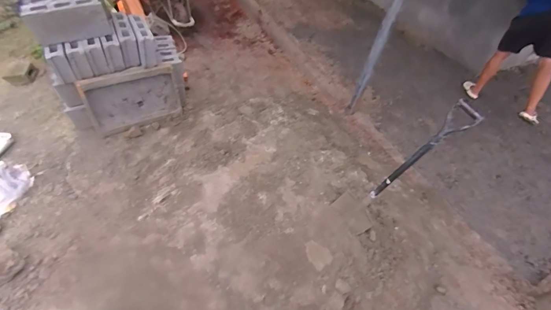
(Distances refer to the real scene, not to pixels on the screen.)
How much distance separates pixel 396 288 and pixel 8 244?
6.878 ft

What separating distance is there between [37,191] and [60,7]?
1.10m

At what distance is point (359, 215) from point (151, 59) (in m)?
1.69

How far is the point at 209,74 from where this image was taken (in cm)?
271.0

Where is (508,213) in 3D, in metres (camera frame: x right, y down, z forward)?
(1.620, 0.409, 2.081)

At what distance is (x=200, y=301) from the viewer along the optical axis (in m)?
1.42

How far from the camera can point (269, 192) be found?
1.75 meters

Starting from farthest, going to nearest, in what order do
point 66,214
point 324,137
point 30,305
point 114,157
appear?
point 324,137
point 114,157
point 66,214
point 30,305

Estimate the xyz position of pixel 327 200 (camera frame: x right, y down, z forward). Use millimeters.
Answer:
(307, 272, 1776)

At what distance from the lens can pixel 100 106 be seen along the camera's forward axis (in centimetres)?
205.4

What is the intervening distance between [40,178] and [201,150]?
103.9 centimetres

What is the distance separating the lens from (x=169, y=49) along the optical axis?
2263 millimetres

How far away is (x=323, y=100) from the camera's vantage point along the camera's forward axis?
2757mm

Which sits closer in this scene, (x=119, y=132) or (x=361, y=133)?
(x=119, y=132)

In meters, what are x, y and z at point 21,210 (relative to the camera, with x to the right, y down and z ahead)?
(-1.496, 0.328, 1.761)

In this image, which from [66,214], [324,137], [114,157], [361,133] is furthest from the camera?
[361,133]

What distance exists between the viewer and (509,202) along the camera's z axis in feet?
7.11

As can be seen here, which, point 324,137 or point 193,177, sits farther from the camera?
point 324,137

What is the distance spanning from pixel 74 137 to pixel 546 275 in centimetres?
326.2

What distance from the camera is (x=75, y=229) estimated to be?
5.645ft

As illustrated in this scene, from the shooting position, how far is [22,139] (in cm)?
212.3

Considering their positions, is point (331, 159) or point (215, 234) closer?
point (215, 234)

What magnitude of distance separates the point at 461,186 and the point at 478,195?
0.13 meters
